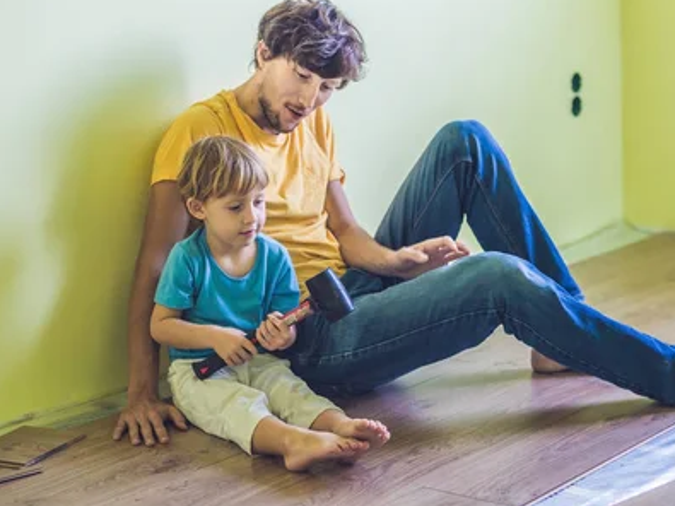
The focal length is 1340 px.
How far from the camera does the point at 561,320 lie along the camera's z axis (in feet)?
9.18

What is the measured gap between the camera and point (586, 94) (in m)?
4.46

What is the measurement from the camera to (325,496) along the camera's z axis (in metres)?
2.58

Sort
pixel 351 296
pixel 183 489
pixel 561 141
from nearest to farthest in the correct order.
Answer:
pixel 183 489 < pixel 351 296 < pixel 561 141

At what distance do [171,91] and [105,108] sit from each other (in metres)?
0.19

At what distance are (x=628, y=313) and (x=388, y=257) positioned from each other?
0.85 metres

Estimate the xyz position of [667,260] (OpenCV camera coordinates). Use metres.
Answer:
(1.04, 0.02, 4.19)

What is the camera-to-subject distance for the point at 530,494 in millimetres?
2507

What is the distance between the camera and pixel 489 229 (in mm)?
3207

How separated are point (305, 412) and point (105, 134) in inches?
32.0

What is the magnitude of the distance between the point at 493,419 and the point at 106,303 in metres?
0.95

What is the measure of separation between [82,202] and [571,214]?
1.93 metres

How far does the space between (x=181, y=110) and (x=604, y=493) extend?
1389 millimetres

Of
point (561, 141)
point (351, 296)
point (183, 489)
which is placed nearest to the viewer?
point (183, 489)

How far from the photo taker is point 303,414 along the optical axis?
2.82 m

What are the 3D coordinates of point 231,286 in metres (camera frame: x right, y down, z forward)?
(-0.23, 0.07, 2.89)

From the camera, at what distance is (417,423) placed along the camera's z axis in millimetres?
2945

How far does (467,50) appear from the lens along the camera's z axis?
3.98 m

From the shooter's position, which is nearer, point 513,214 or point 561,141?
point 513,214

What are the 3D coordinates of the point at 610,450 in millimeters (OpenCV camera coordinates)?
(554, 400, 2699)

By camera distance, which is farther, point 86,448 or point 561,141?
point 561,141

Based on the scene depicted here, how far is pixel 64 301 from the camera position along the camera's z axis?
10.1ft
